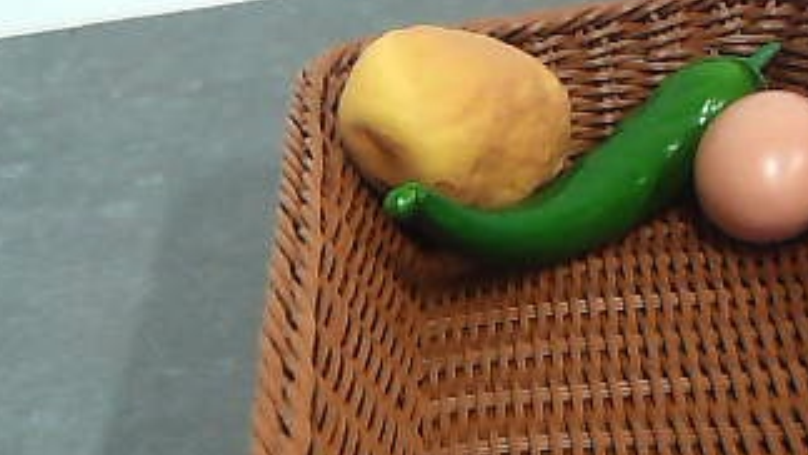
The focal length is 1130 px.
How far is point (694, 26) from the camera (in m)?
0.41
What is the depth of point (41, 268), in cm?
45.6
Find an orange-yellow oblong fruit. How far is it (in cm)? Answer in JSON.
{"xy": [451, 116], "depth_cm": 34.5}
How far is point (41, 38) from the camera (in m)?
0.72
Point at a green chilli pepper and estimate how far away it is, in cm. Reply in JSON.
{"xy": [589, 183], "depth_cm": 37.0}
